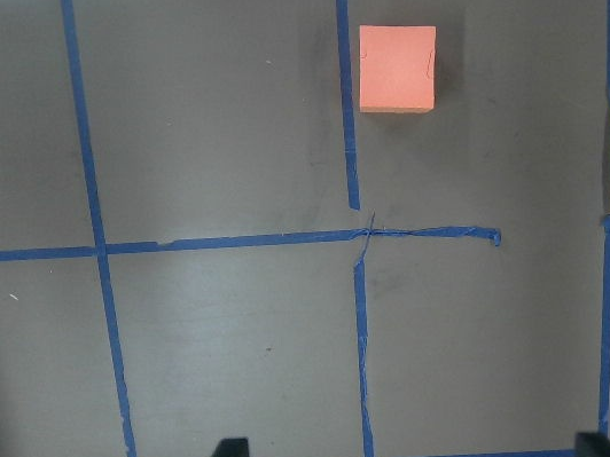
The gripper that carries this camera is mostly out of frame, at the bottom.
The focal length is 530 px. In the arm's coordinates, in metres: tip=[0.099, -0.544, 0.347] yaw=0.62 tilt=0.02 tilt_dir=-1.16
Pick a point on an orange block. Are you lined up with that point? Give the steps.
Orange block: at (396, 54)
Where the gripper would land: (386, 270)
Error right in the picture ~ 0.009 m
Error up in the picture ~ 0.181 m
Picture right, in the arm's axes = (cos(yaw), sin(yaw)) = (cos(0.62), sin(0.62)) = (0.814, 0.581)
Picture up, in the arm's axes = (-sin(yaw), cos(yaw)) = (-0.581, 0.814)
Move = error right * picture right + error up * picture up = 0.009 * (0.814, 0.581) + 0.181 * (-0.581, 0.814) = (-0.098, 0.153) m
Target = tip + move = (0.099, -0.544) + (-0.098, 0.153) = (0.001, -0.391) m
Distance to move = sqrt((-0.098)**2 + 0.153**2) = 0.182 m
Lined up (within 0.02 m)? 0.182 >= 0.02, so no
